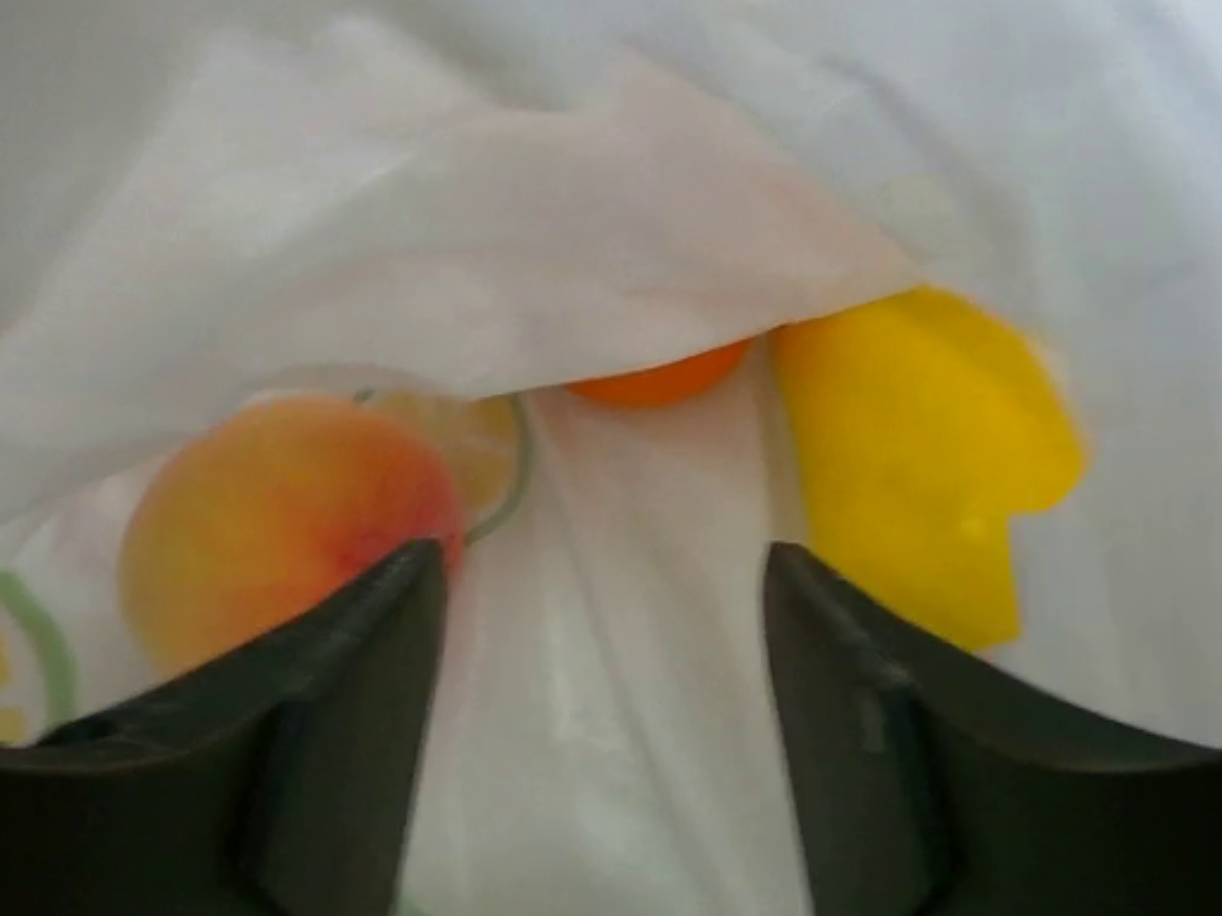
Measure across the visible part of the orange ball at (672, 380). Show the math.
True size ≈ 4.2 cm
Edge pixels: (593, 401), (737, 364)
Apparent size = √((737 - 593)² + (401 - 364)²) = 149 px
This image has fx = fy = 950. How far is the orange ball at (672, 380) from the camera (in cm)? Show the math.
Depth = focal length × true size / apparent size = 950 × 4.2 / 149 = 26.8 cm
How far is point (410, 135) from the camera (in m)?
0.308
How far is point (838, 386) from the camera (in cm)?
24.3
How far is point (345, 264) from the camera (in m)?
0.289
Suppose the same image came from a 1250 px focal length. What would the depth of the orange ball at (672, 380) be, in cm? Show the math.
Depth = focal length × true size / apparent size = 1250 × 4.2 / 149 = 35.2 cm
